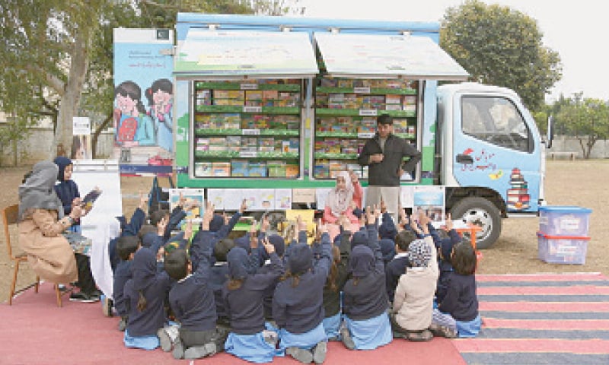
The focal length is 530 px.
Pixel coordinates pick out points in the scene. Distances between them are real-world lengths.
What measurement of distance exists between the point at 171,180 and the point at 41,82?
7.35 meters

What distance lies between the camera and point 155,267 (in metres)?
4.50

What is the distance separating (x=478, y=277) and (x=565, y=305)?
129cm

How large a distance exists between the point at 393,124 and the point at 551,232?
278 centimetres

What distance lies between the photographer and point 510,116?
8.17 m

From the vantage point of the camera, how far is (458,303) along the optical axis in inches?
193

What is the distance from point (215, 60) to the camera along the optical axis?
19.5ft

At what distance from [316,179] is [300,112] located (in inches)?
37.1

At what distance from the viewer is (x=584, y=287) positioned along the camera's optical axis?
6648mm

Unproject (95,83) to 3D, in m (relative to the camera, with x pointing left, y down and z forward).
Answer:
(6.86, -3.26, 17.48)

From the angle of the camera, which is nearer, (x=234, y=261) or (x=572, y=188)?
(x=234, y=261)

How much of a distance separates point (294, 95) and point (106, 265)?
334cm

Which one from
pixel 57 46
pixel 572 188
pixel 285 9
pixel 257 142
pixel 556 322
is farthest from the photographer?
pixel 285 9

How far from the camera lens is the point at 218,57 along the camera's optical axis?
6035 mm

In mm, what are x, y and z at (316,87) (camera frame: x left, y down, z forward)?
(-161, -1292, 7254)

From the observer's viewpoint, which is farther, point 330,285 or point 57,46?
point 57,46

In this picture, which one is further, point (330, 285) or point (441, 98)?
point (441, 98)

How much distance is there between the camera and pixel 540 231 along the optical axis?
792cm

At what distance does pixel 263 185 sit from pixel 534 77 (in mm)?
22481

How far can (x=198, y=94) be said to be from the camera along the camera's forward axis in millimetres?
7109

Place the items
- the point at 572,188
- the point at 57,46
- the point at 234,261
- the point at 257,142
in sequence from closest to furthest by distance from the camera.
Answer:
the point at 234,261 → the point at 257,142 → the point at 57,46 → the point at 572,188

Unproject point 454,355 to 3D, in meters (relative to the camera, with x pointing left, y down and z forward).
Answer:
(-1.28, 1.48, 4.54)

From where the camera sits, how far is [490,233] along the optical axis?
8.30m
